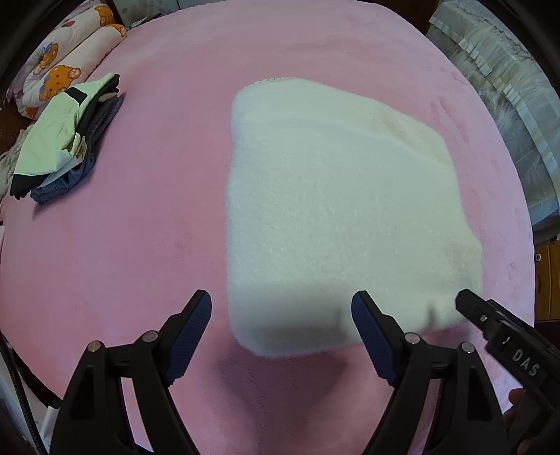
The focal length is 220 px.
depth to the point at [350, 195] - 19.4 centimeters
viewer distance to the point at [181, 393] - 20.1 centimeters
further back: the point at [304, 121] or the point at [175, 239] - The point at [175, 239]
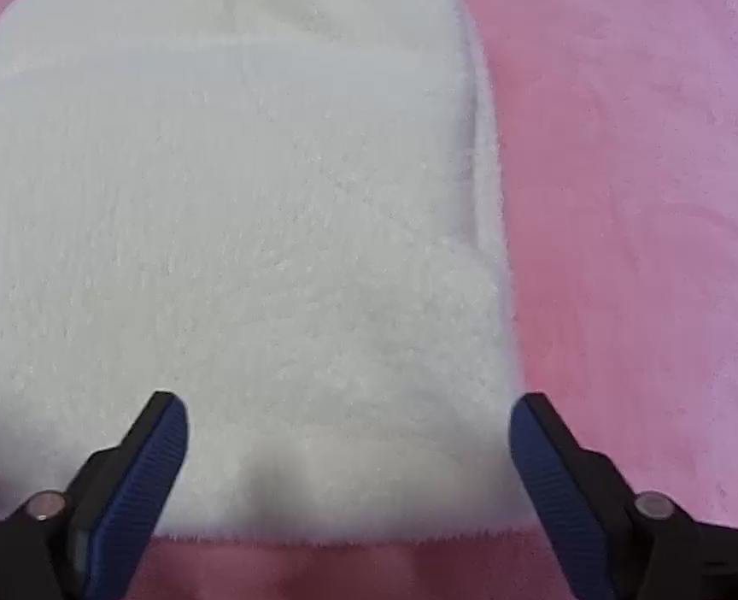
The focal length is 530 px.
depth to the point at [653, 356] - 22.9 centimeters
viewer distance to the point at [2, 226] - 19.9 centimeters
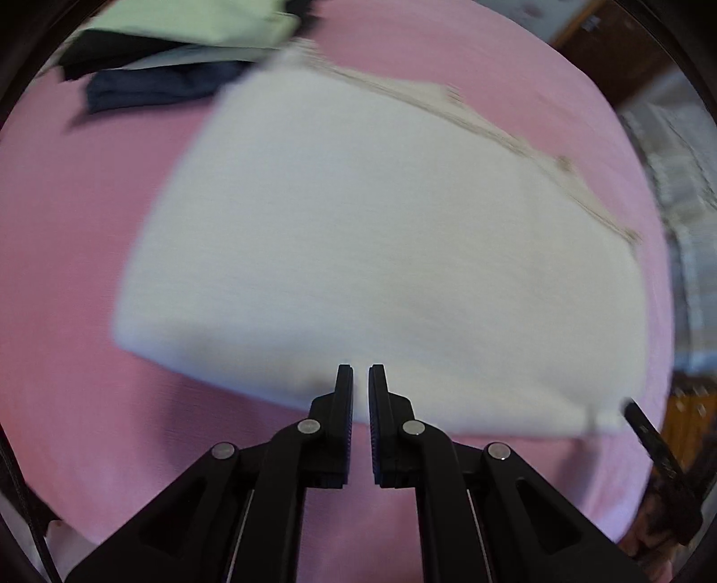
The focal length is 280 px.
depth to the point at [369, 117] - 21.5 centimeters
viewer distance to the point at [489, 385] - 18.0 centimeters
